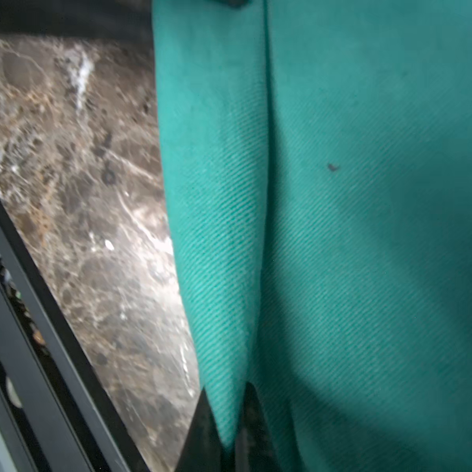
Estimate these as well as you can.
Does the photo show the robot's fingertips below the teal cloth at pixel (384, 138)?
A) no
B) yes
B) yes
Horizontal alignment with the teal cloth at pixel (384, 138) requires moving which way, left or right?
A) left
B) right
B) right
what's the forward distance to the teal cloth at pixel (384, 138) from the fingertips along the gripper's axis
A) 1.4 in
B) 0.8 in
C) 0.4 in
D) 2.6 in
A) 1.4 in
